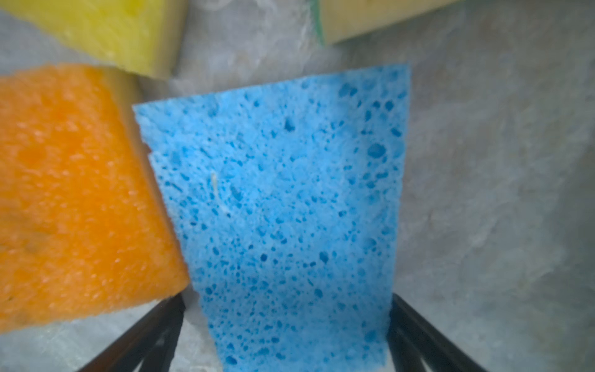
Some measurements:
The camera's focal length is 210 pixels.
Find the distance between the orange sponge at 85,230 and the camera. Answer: Estimated at 6.0 cm.
